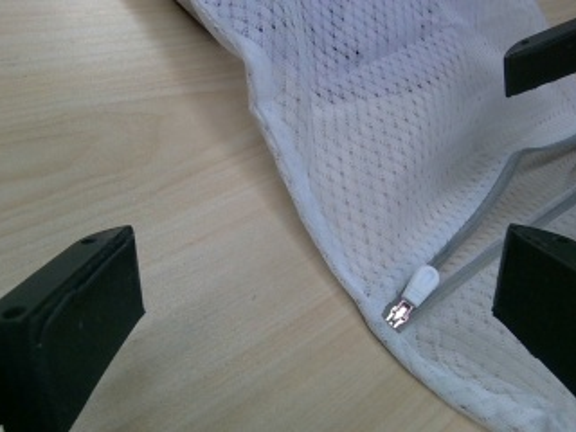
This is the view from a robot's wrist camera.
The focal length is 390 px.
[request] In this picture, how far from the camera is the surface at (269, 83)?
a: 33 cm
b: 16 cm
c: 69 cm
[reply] b: 16 cm
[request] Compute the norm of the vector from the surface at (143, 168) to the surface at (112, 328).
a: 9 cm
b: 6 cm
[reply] a: 9 cm
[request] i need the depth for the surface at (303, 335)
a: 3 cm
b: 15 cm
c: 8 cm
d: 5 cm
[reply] b: 15 cm
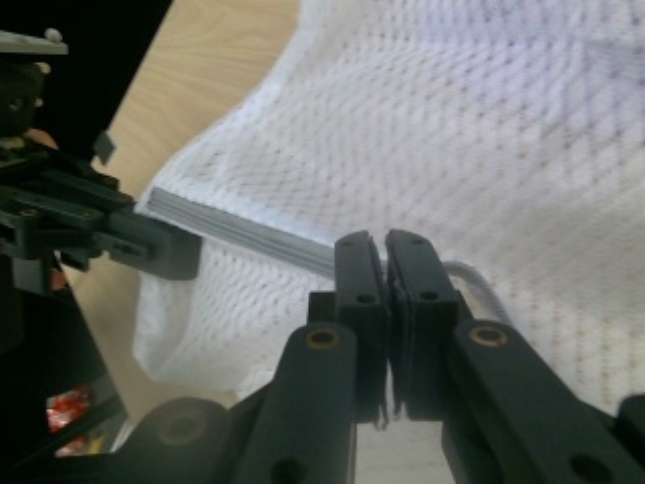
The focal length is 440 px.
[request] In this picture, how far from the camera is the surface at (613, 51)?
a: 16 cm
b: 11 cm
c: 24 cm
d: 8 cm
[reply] b: 11 cm
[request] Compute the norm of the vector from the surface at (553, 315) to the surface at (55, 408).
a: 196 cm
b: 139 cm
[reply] a: 196 cm
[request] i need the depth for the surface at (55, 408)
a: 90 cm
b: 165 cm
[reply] b: 165 cm
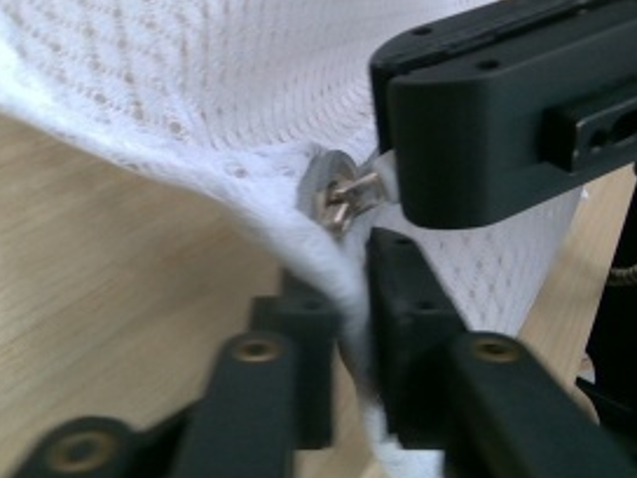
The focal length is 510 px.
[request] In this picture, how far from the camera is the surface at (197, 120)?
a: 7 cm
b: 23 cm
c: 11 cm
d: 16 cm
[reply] c: 11 cm
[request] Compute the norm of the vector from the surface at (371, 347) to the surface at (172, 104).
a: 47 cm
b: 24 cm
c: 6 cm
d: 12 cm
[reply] c: 6 cm
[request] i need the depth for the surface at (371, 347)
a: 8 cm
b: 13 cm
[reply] a: 8 cm
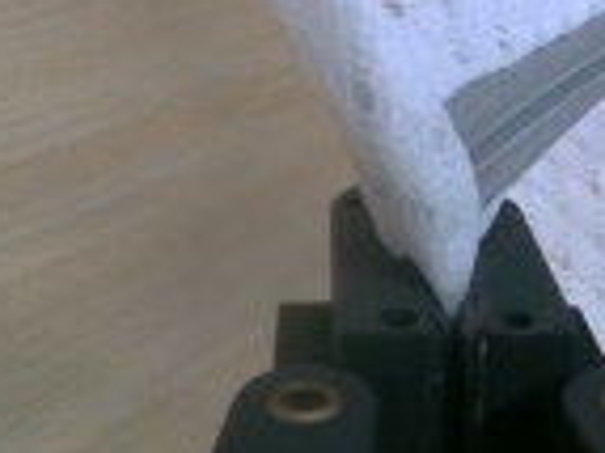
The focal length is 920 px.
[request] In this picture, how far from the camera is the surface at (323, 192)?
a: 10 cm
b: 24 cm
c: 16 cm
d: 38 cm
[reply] c: 16 cm
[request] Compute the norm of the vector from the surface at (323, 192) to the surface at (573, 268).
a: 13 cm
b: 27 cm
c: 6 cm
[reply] c: 6 cm
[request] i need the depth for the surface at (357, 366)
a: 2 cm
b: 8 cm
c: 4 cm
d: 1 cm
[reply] b: 8 cm
